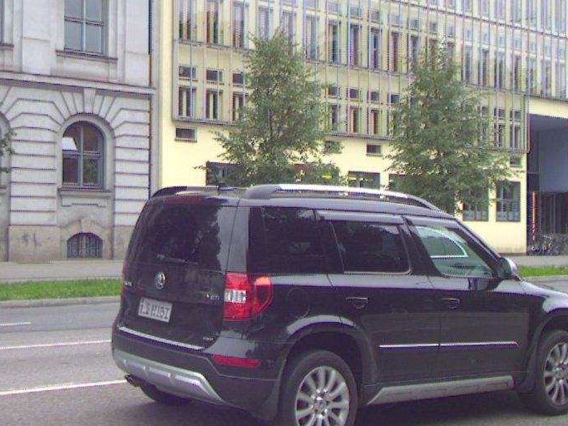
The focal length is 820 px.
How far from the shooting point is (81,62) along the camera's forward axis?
2773 cm

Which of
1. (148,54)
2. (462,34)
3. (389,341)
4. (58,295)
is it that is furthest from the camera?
(462,34)

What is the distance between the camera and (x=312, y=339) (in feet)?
17.2

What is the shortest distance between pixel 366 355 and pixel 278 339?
867mm

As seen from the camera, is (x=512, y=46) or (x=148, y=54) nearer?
(x=148, y=54)

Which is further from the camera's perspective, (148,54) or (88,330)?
(148,54)

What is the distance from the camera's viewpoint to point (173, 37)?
2990 centimetres

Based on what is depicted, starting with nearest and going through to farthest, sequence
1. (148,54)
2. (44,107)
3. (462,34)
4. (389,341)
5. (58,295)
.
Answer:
1. (58,295)
2. (389,341)
3. (44,107)
4. (148,54)
5. (462,34)

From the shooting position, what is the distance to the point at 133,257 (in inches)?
173

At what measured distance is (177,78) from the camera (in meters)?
30.2

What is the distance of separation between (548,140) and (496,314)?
46984mm

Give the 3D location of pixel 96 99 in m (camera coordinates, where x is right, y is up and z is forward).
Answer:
(-6.55, 3.82, 27.96)

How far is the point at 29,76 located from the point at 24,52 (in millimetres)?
790

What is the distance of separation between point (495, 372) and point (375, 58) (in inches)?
1258

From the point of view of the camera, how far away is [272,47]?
72.7 ft

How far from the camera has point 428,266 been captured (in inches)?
238

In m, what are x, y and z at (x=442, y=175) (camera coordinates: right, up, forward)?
(4.50, 1.08, 25.73)

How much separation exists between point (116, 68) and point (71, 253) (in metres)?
24.6

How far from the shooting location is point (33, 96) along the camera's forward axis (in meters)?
26.3

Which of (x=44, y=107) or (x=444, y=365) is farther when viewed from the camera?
(x=44, y=107)

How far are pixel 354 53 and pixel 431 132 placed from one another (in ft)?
34.6

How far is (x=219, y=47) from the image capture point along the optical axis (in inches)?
1242

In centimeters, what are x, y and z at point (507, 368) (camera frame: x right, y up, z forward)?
(163, -112, 668)
